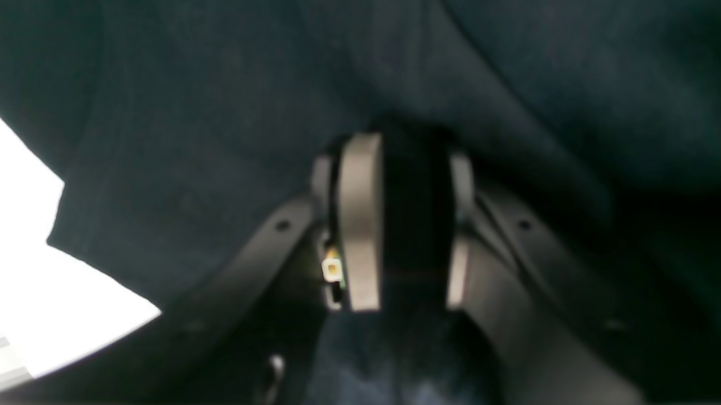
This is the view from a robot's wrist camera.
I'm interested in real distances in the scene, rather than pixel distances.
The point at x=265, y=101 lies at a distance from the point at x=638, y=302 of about 4 inches.
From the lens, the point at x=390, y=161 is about 4 inches away.
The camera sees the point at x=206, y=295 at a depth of 3 inches.
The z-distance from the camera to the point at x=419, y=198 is 4 inches.
